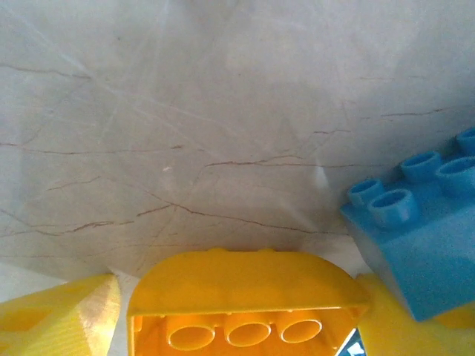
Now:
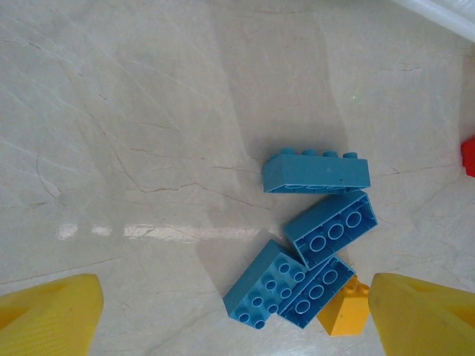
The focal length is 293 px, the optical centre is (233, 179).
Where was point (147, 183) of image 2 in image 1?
[49, 218]
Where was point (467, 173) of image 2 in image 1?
out of view
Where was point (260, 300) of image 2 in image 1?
out of view
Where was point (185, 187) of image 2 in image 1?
[148, 216]
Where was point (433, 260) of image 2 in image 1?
out of view
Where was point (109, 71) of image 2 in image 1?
out of view
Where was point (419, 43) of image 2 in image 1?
out of view
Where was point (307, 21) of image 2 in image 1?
out of view
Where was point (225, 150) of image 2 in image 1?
[240, 118]
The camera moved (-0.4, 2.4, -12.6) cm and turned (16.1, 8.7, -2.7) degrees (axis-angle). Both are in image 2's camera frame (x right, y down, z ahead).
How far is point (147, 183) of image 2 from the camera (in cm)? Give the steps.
Same point in image 1: (49, 218)
Lens distortion: small
With the camera's turn undone = (49, 218) rotated by (-16.1, -8.7, 2.7) degrees = (-45, 307)
Shift in x = -45 - 147 = -192 px
Pixels from centre = -45 - 233 = -278 px
Depth = (focal length * move right - pixels from centre * move ahead) / shift = (293 * (-0.4) - (-278) * (-12.6)) / (-192) = (-117.2 - 3502.8) / (-192) = -3620 / (-192) = 18.9 cm
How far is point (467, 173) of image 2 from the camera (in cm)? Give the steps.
Same point in image 1: out of view, so can't triangulate
Depth by eye: about 25.0 cm
